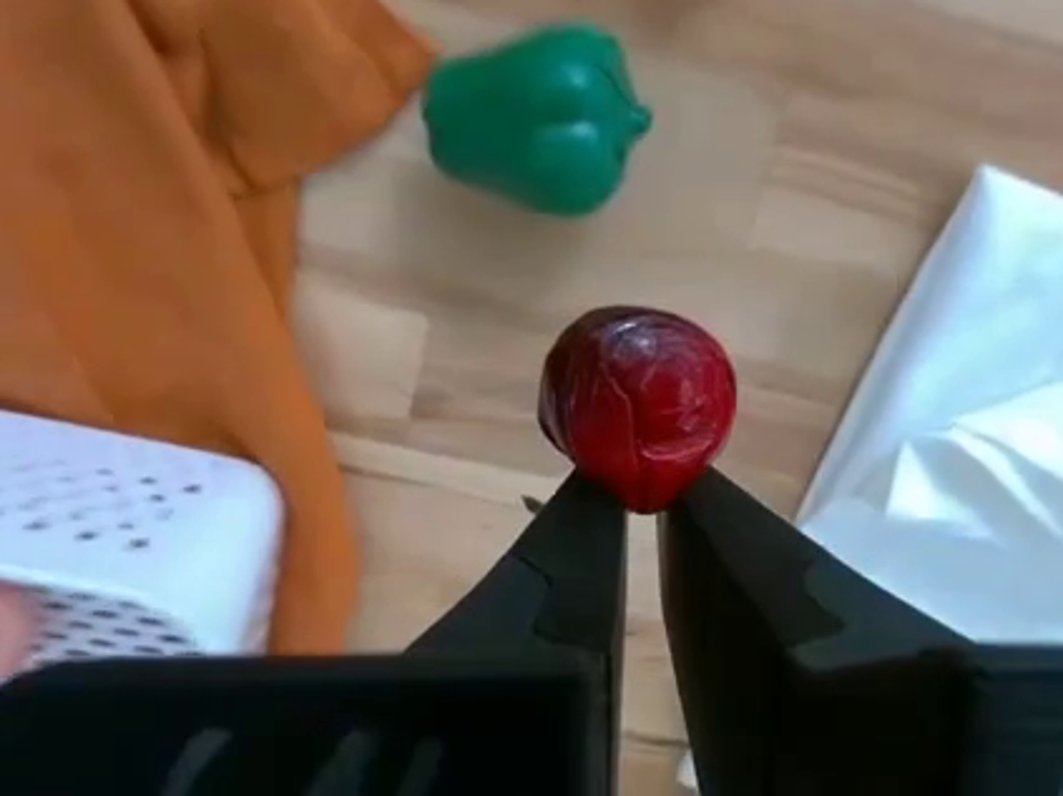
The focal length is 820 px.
**How far is the green pepper from me, looking through this camera? Roughly is fine.**
~195 mm.

**How wide must the gripper open to fit around the green pepper? Roughly is fine.**
~54 mm.

**In the actual world, the dark red round fruit seen at column 637, row 403 is how far from the green pepper seen at column 536, row 119? Roughly is fine.**
~120 mm.

